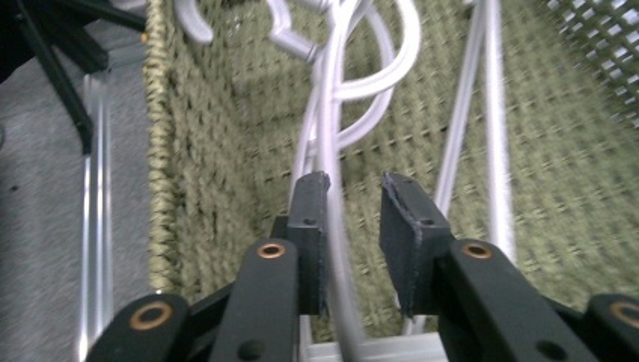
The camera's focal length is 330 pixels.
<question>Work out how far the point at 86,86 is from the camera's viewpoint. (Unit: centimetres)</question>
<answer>114.0</answer>
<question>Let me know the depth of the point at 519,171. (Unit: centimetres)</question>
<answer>20.7</answer>
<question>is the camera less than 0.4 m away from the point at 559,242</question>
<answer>Yes.</answer>
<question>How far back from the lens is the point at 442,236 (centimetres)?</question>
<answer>7.6</answer>
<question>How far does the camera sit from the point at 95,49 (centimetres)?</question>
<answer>110.4</answer>
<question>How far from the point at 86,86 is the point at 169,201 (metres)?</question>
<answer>1.338</answer>
